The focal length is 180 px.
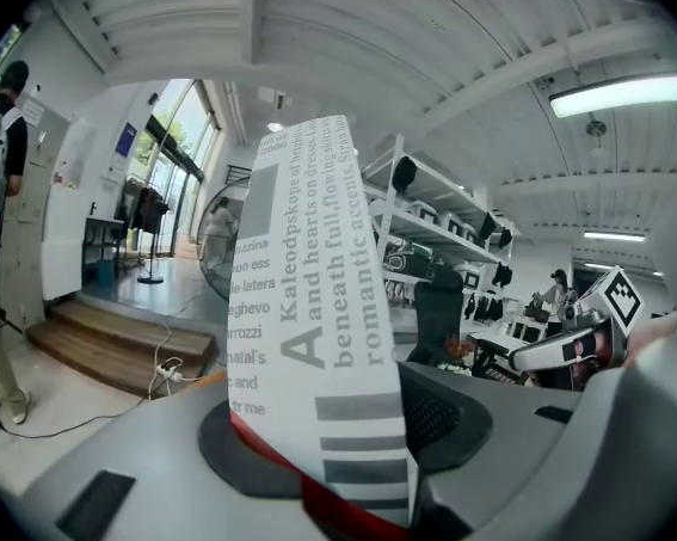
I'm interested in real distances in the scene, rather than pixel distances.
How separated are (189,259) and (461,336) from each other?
241.28 inches

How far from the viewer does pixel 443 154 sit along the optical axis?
1898 mm

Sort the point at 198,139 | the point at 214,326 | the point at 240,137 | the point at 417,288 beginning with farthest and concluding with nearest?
the point at 240,137, the point at 198,139, the point at 214,326, the point at 417,288

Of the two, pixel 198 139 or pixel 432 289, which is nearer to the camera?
pixel 432 289

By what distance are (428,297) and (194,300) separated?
237.7 centimetres

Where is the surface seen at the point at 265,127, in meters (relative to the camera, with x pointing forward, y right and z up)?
(5.400, -2.707, 5.258)

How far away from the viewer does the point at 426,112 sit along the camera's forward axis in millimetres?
1527

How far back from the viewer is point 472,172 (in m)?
2.061

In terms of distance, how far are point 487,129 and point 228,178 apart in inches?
316.29

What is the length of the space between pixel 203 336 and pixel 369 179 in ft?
6.771

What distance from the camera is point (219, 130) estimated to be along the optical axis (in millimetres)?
4742

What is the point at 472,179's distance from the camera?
2.089 meters

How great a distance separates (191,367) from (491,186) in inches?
163.79

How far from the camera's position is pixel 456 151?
191.4 cm

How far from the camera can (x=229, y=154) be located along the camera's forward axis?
585.2 centimetres

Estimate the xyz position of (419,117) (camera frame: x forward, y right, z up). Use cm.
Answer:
(162.9, 93.0, 179.9)

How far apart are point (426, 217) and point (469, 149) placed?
1.638 m

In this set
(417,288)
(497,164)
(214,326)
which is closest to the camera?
(417,288)

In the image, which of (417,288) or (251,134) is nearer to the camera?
(417,288)

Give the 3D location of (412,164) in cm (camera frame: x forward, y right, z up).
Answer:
(106.0, 49.2, 71.9)

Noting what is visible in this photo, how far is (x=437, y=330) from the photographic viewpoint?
1.126 meters

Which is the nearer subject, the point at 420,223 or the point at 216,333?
the point at 420,223

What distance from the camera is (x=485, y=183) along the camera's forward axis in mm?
2134
